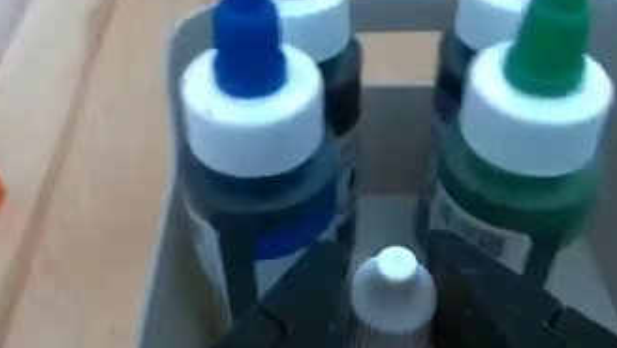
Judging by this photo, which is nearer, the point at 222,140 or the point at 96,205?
the point at 222,140

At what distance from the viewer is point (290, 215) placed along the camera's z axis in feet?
0.402

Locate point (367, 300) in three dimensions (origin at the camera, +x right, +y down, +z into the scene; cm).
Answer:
(0.9, 1.9, 9.2)

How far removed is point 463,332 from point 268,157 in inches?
1.97

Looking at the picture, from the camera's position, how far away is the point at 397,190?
0.734 feet

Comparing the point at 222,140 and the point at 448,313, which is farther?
the point at 222,140

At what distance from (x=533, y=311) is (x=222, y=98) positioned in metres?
0.066

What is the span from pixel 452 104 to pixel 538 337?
0.095 m

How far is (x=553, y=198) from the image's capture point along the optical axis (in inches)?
4.58

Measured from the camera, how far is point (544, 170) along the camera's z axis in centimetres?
11.2

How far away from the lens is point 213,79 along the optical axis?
115 mm

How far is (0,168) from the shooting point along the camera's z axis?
0.245m

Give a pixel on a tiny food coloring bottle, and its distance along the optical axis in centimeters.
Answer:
[386, 332], 9.1 centimeters

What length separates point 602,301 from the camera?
180 mm

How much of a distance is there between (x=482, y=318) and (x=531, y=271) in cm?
6.3

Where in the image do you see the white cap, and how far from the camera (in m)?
(392, 281), 0.089 m

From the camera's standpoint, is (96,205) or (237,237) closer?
(237,237)

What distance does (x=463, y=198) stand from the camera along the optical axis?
124mm

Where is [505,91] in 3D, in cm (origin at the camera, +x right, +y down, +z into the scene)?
(3.7, -1.5, 11.1)
